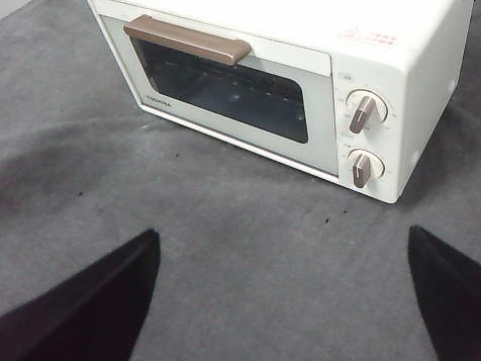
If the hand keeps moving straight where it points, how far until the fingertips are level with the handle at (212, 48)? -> Roughly 31.0 cm
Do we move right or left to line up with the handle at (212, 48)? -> Left
